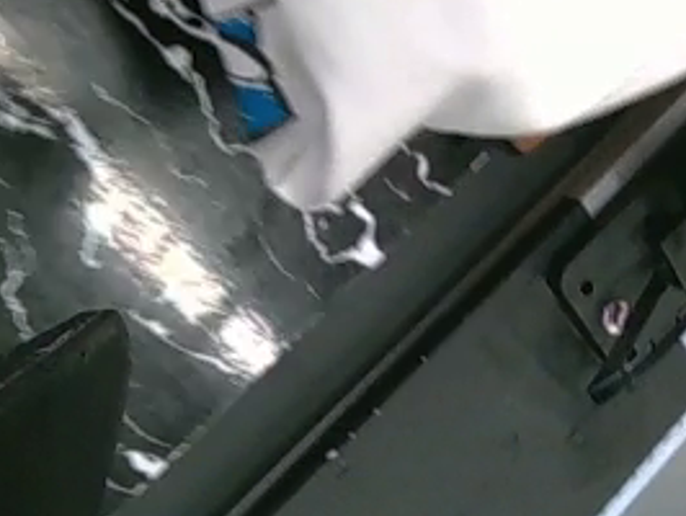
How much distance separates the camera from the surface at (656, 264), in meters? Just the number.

0.412

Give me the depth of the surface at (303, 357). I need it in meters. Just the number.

0.367

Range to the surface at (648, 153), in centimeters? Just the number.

40.6

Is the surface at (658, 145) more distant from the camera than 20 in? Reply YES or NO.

NO

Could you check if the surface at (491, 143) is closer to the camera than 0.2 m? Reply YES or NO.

NO

